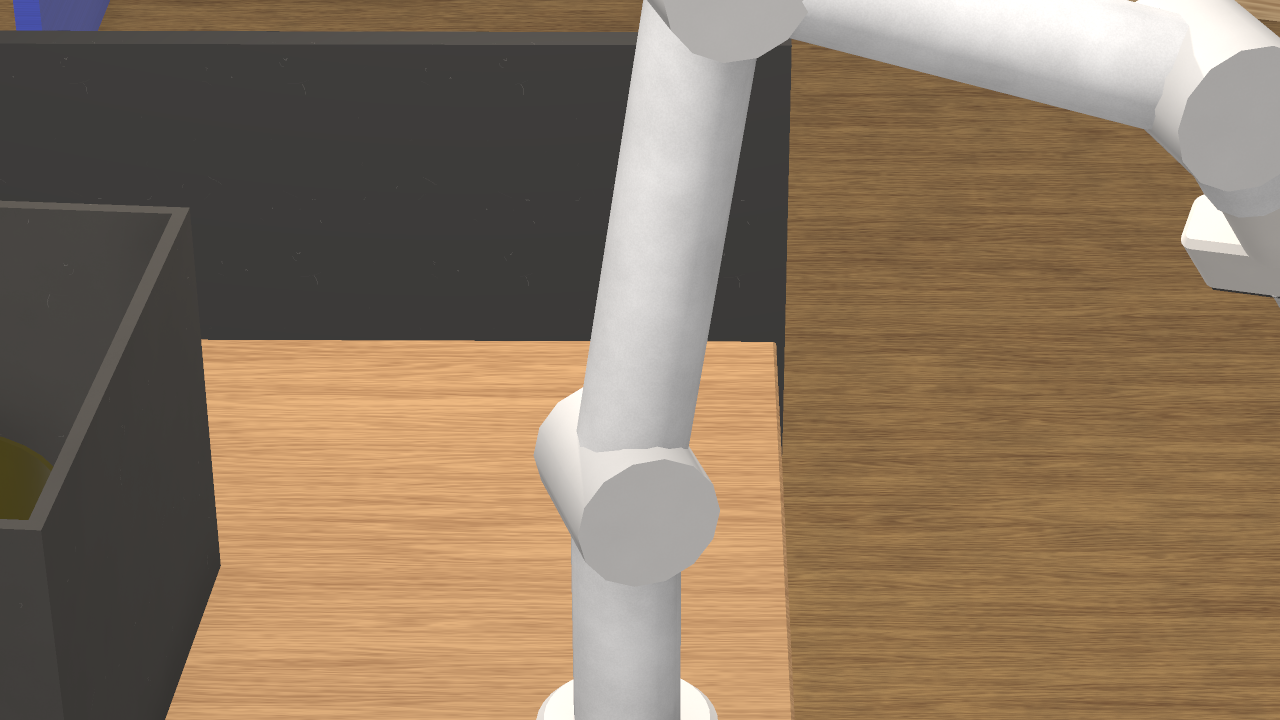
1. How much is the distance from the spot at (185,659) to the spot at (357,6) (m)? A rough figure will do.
Somewhere around 3.1 meters.
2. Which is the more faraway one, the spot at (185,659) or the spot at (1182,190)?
The spot at (1182,190), I'd say.
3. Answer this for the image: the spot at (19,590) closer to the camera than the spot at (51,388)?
yes
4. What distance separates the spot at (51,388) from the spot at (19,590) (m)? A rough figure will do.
About 0.3 meters apart.
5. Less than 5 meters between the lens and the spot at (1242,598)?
yes
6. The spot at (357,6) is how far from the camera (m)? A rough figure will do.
Depth: 4.6 meters.
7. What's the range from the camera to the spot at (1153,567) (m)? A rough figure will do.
I'd estimate 3.3 meters.
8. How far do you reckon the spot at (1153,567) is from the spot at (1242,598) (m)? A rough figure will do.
About 0.1 meters apart.
